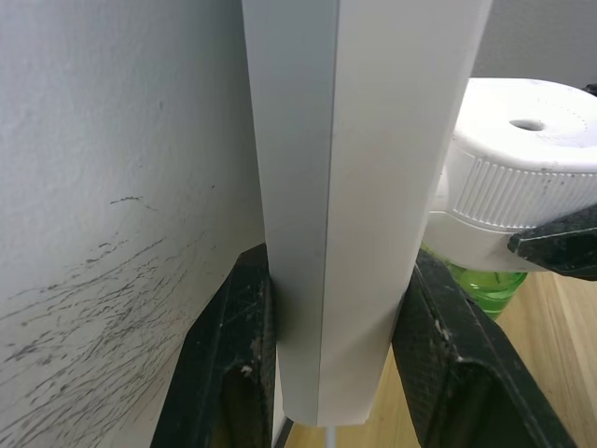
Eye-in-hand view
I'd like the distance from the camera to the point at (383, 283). 69 millimetres.
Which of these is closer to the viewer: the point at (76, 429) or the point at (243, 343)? The point at (243, 343).
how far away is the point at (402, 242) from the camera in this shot 63 millimetres.
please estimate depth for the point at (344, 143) 55 millimetres.
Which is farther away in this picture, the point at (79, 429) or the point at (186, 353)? The point at (79, 429).
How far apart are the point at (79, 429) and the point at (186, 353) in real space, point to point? 53 millimetres.
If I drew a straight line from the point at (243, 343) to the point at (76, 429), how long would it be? 61 millimetres.
